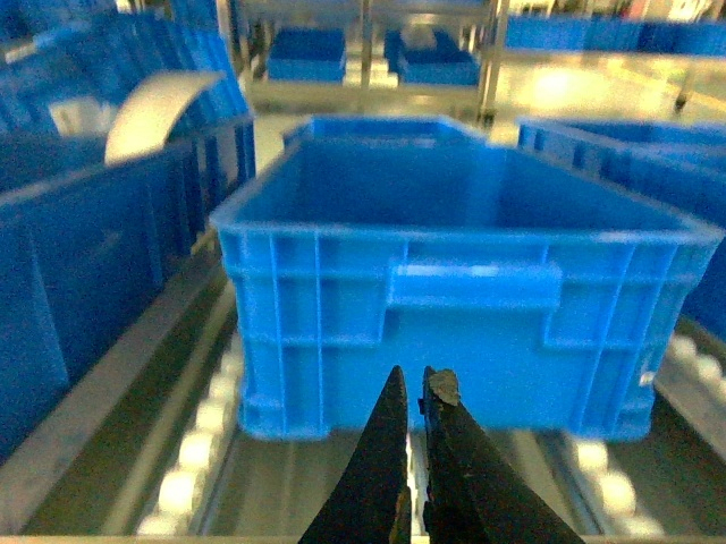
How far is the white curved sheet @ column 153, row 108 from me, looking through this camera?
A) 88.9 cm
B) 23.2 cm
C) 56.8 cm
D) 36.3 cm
C) 56.8 cm
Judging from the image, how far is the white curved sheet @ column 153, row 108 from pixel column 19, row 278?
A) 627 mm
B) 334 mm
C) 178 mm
B) 334 mm
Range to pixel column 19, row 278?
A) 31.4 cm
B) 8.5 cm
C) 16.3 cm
A) 31.4 cm
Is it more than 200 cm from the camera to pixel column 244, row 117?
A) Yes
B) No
B) No
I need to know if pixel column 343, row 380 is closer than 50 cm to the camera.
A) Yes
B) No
A) Yes
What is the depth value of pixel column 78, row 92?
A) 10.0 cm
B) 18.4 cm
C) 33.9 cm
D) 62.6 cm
D) 62.6 cm
